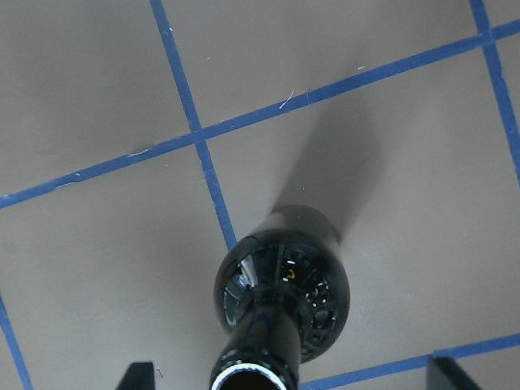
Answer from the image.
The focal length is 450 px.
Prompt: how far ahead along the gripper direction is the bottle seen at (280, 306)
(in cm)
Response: Roughly 5.1 cm

